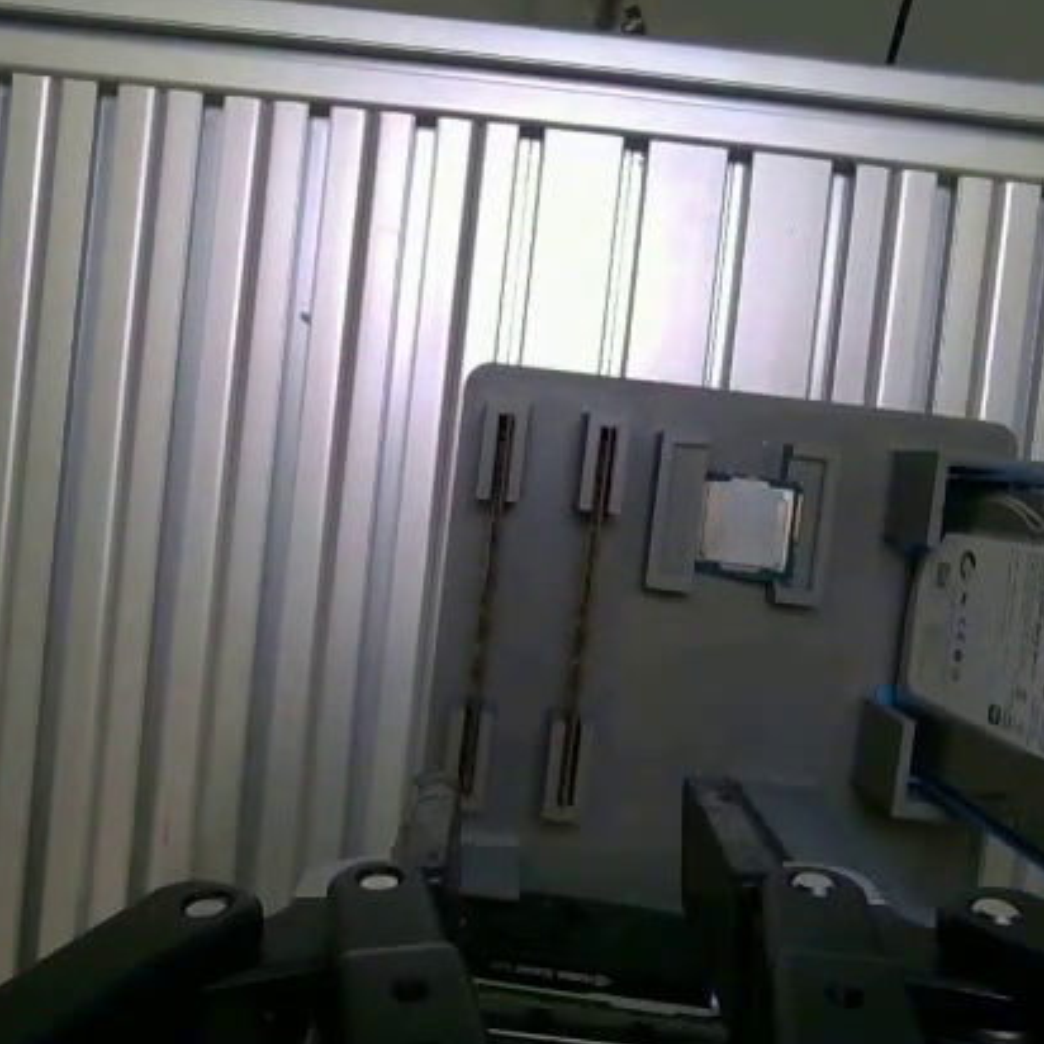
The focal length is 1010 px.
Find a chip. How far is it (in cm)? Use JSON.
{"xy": [751, 523], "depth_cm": 36.0}
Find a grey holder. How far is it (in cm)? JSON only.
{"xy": [703, 713], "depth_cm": 37.1}
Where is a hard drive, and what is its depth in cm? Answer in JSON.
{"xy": [1032, 647], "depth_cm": 28.6}
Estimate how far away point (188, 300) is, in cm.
37.3
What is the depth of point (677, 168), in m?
0.371
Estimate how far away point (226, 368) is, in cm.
37.3
